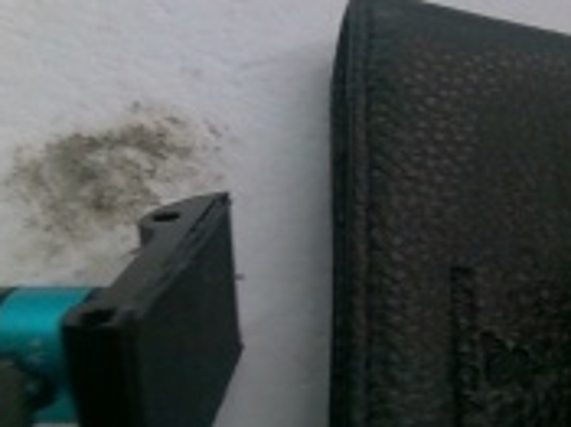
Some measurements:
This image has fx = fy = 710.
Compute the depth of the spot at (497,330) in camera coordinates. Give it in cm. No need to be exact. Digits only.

9

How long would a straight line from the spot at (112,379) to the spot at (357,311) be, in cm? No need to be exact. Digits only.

4

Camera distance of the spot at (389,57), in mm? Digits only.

119

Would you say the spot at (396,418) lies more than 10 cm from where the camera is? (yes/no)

No

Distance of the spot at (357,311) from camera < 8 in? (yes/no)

Yes

